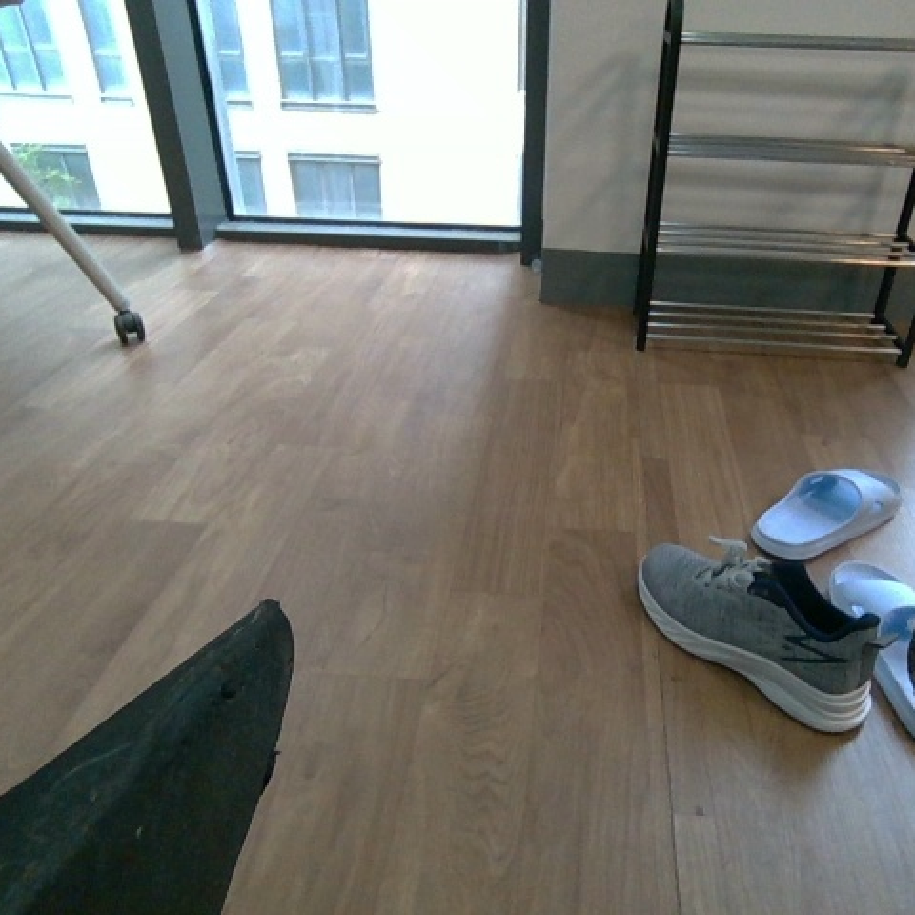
Suppose a straight sweep across the picture passes the caster wheel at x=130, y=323 and then the slipper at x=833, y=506. Does it end on the right or left side? Return JSON. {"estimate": "right"}
Making a collage where they overlap and the real depth order is kept, which of the grey sneaker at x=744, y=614 or the caster wheel goes in front? Return JSON. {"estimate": "the grey sneaker"}
If the camera were pointing due north, would the slipper be west or east of the caster wheel? Return JSON. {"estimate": "east"}
Suppose the robot wants the grey sneaker dead centre in its view. Should it rotate the camera right or left? Return JSON. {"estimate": "right"}
If the photo were mistakenly rotated 180 degrees and then flipped top-to-bottom, which side of centre would the grey sneaker be on, left or right? Return JSON. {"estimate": "left"}
